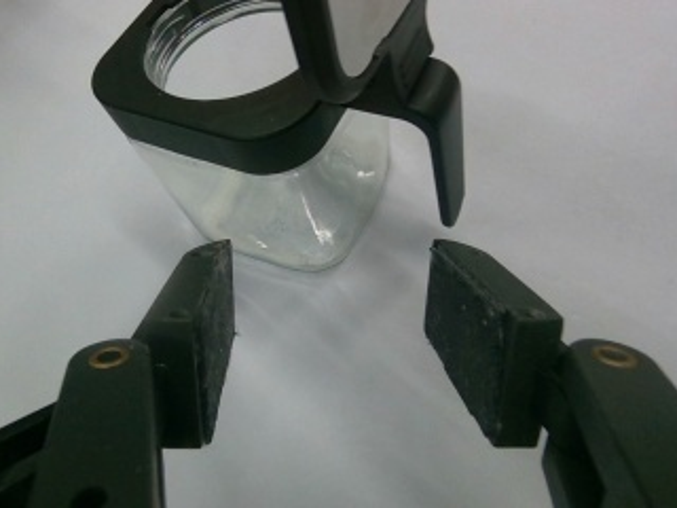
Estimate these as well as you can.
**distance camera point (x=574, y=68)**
205 millimeters.

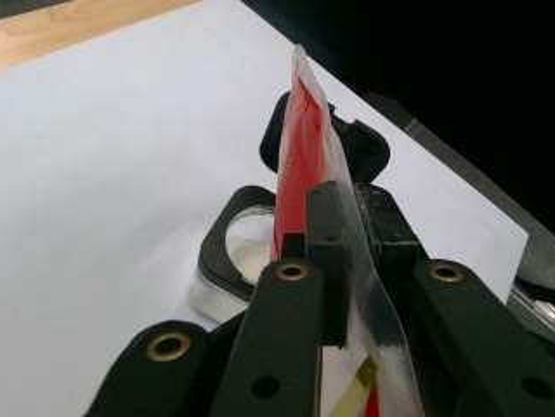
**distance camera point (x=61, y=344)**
255 millimeters.

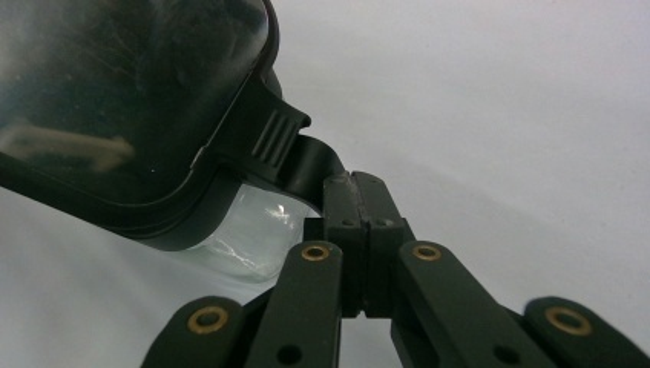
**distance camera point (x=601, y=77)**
160 millimeters.

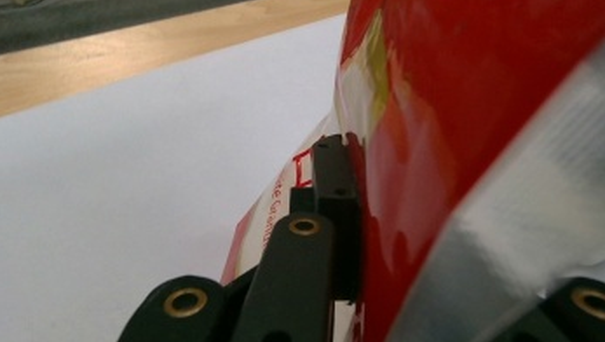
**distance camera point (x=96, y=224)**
217 millimeters.

